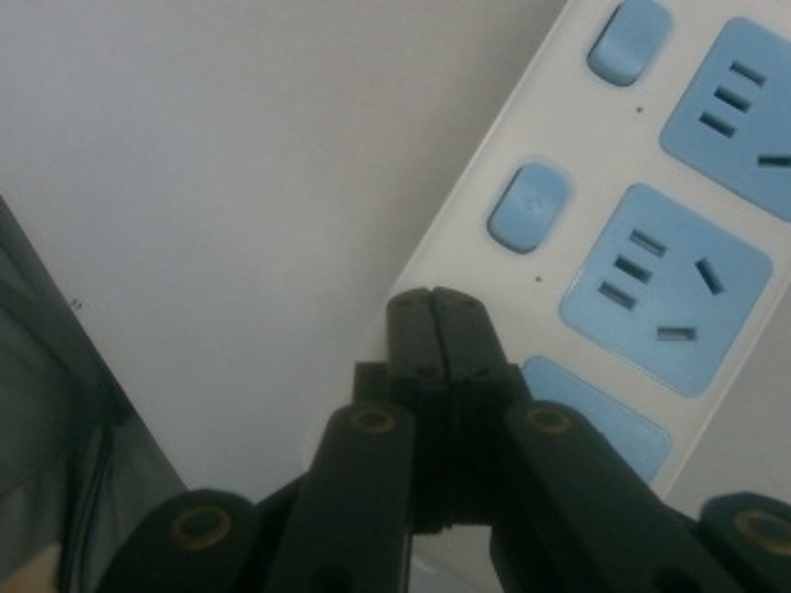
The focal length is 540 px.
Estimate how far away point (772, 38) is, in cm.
11.2
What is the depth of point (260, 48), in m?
0.144
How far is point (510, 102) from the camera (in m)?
0.113
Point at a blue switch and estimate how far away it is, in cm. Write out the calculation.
Pixel: (535, 198)
Opposite edges: (507, 245), (551, 168)
Apparent span = sqrt((551 - 507)**2 + (245 - 168)**2) = 89 px
Real span ~ 1.8 cm
Distance from the camera = focal length * real span / apparent span = 540 * 1.8 / 89 = 10.9 cm
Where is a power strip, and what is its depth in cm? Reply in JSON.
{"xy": [651, 189], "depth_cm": 11.1}
